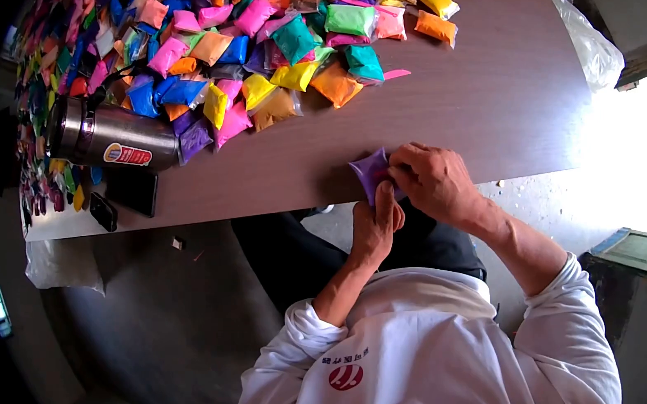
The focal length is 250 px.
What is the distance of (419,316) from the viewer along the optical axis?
29.8cm

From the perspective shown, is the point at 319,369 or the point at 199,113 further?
the point at 199,113

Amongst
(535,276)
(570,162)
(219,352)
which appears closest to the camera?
(535,276)

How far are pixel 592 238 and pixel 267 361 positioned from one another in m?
1.758

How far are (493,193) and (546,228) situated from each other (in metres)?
0.454

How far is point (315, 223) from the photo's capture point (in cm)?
100.6

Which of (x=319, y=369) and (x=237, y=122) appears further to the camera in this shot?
(x=237, y=122)

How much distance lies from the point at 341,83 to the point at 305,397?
0.388m

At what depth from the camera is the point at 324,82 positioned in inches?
12.59

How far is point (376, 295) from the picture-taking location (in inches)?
15.10

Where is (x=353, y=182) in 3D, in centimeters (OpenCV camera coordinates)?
(4.1, -2.7, 34.7)

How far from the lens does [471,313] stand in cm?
31.8

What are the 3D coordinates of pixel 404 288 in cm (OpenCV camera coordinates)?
(12.4, 13.9, 37.0)

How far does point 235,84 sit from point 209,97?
43mm

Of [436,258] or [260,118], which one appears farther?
[436,258]

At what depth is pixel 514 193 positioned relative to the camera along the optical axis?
912mm

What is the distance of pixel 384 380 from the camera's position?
21.2 centimetres

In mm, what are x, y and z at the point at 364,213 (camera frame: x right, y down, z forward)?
(54, 15, 328)

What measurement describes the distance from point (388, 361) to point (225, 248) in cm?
92.4

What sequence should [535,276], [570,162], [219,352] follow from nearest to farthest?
1. [535,276]
2. [570,162]
3. [219,352]

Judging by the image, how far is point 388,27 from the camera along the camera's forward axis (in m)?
0.295

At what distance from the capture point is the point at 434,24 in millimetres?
283

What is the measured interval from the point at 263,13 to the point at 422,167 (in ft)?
1.032
